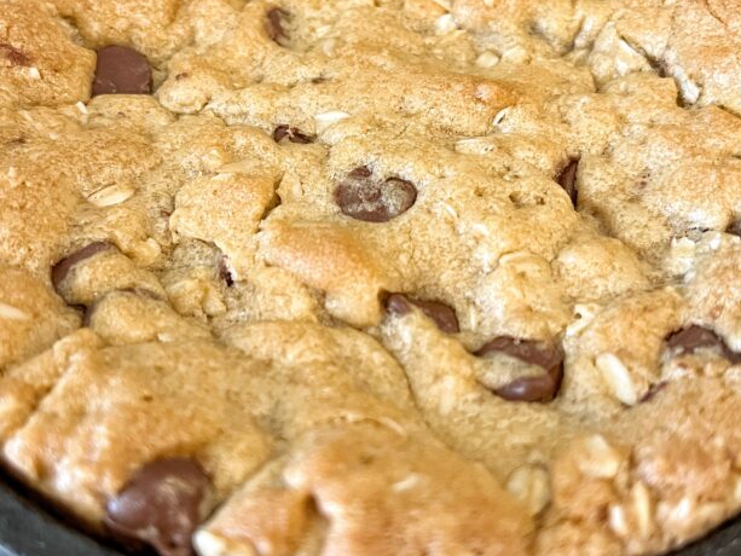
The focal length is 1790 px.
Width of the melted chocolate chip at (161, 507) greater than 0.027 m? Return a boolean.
False
